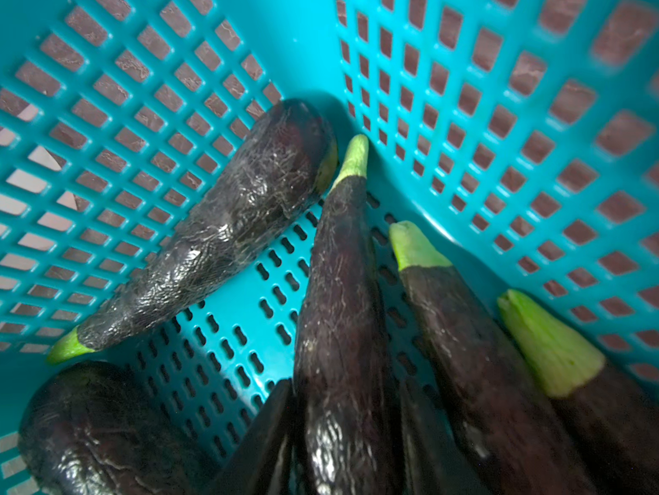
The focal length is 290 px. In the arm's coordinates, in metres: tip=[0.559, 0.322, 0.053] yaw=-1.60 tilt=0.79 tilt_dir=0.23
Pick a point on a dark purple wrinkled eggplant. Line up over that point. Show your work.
Dark purple wrinkled eggplant: pixel (98, 444)
Where the gripper would land: (348, 398)
Error right in the picture ≈ -0.098 m
Error up in the picture ≈ -0.021 m
Picture right, in the arm's axes = (cos(yaw), sin(yaw)) = (cos(-1.60), sin(-1.60)) = (-0.029, -1.000)
Picture up, in the arm's axes = (-sin(yaw), cos(yaw)) = (1.000, -0.029)
Move = error right * picture right + error up * picture up = -0.098 * (-0.029, -1.000) + (-0.021) * (1.000, -0.029) = (-0.018, 0.099) m
Target = tip + move = (0.559, 0.322) + (-0.018, 0.099) = (0.541, 0.421) m
Distance to move = sqrt((-0.018)^2 + 0.099^2) = 0.101 m
Lined up already (within 0.02 m)? 0.101 >= 0.02, so no
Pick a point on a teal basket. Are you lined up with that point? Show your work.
Teal basket: pixel (593, 158)
Where the gripper would land: (348, 398)
Error right in the picture ≈ 0.063 m
Error up in the picture ≈ 0.054 m
Picture right, in the arm's axes = (cos(yaw), sin(yaw)) = (cos(-1.60), sin(-1.60)) = (-0.029, -1.000)
Picture up, in the arm's axes = (-sin(yaw), cos(yaw)) = (1.000, -0.029)
Move = error right * picture right + error up * picture up = 0.063 * (-0.029, -1.000) + 0.054 * (1.000, -0.029) = (0.052, -0.065) m
Target = tip + move = (0.559, 0.322) + (0.052, -0.065) = (0.611, 0.257) m
Distance to move = sqrt(0.052^2 + (-0.065)^2) = 0.083 m
Lined up (within 0.02 m)? 0.083 >= 0.02, so no
